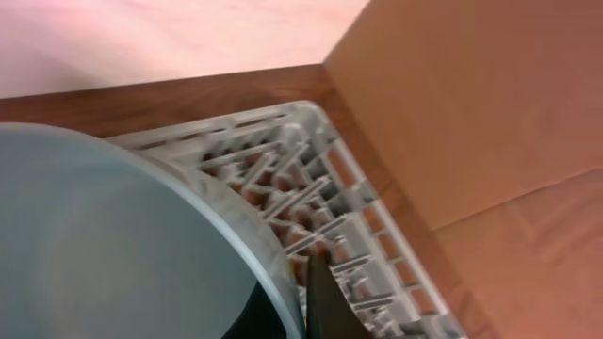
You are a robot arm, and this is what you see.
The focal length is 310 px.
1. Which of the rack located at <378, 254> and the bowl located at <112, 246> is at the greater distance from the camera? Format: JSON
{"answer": "rack"}
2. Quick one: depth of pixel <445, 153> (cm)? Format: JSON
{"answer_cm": 50.7}
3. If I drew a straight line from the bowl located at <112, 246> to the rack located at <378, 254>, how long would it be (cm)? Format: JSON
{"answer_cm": 34.3}
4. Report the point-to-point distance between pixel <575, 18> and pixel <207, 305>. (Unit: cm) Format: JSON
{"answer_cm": 48.5}
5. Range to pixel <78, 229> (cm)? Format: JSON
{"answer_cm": 12.2}
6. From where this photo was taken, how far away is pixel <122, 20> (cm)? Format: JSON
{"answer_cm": 32.6}
